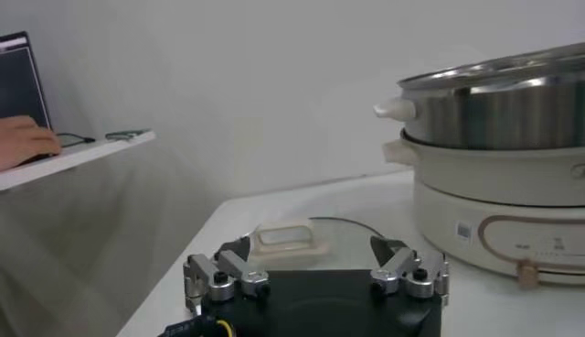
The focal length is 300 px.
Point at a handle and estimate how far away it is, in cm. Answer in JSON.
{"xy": [397, 109], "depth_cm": 37.0}
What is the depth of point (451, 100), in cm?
30.2
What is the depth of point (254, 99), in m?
0.701
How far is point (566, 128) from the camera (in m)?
0.249
